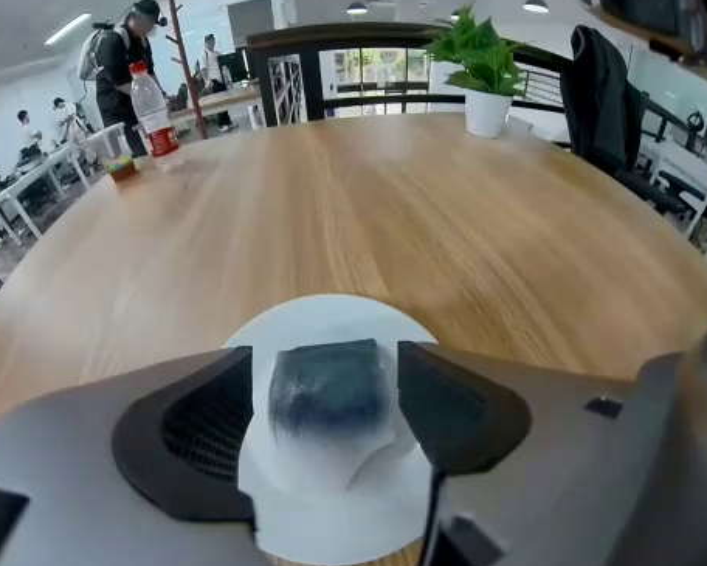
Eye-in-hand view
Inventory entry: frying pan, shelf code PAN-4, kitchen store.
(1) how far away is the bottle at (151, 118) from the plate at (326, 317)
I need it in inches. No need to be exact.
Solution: 19
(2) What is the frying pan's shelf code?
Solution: The frying pan's shelf code is PAN-4.
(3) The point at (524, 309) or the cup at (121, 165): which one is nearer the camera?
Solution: point at (524, 309)
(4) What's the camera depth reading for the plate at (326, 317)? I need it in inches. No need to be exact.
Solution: 6
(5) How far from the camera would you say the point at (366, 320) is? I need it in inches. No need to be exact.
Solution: 6
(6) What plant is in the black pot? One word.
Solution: White
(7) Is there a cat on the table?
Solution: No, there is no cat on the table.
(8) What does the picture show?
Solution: A gripper is poised over a white plate holding a dark and white object on a wooden table, with people and desks in the background.
